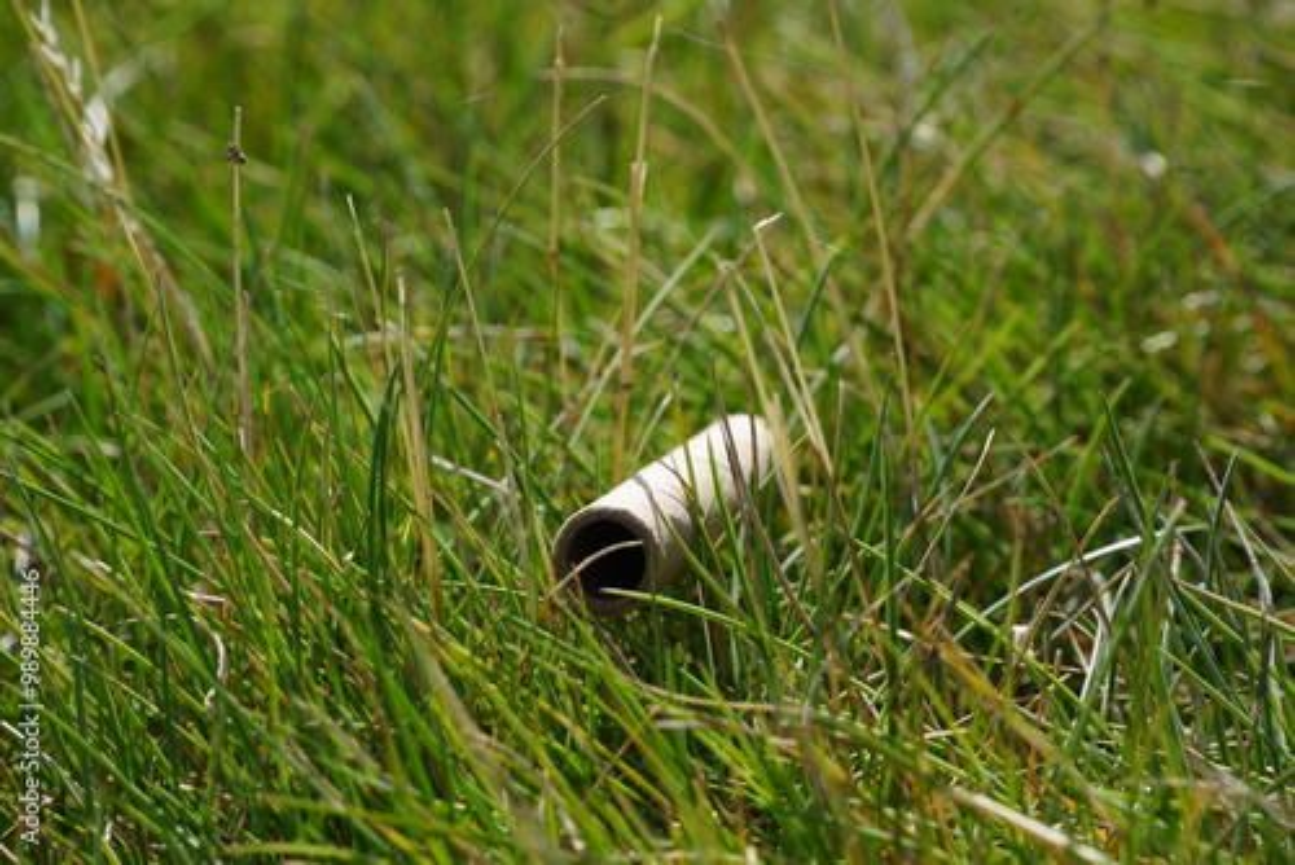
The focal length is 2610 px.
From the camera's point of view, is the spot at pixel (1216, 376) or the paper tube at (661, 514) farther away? spot at pixel (1216, 376)
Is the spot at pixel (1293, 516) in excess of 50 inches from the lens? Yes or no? No.
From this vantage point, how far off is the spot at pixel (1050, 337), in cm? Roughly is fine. 68
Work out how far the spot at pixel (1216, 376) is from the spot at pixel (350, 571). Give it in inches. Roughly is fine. 11
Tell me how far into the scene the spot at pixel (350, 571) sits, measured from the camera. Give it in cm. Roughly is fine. 53
